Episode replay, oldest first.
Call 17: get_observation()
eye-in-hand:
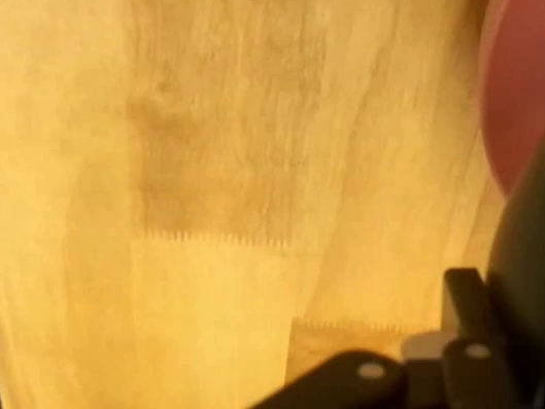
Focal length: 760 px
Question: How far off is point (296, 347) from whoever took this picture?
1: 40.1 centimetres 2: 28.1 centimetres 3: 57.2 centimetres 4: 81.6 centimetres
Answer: 1

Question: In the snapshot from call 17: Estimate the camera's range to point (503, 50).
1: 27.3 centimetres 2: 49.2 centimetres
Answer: 1

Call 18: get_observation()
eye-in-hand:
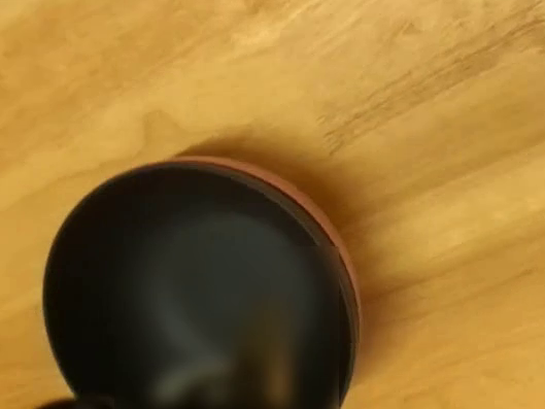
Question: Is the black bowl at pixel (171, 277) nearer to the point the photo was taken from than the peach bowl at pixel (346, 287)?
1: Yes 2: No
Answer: 2

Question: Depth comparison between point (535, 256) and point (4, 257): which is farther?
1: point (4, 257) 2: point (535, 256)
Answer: 1

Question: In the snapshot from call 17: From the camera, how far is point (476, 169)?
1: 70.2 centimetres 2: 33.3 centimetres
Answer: 2

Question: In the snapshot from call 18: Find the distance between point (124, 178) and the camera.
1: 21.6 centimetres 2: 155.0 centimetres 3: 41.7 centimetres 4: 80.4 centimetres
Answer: 3

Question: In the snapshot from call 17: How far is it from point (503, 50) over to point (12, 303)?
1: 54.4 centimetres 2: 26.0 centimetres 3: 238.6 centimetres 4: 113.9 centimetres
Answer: 2

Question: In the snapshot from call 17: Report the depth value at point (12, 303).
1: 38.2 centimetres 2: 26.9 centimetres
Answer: 1

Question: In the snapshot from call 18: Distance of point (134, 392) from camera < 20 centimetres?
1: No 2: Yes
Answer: 1

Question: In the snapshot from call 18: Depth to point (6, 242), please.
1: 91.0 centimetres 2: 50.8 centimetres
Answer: 2

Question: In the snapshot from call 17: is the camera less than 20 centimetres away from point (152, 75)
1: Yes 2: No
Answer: 2

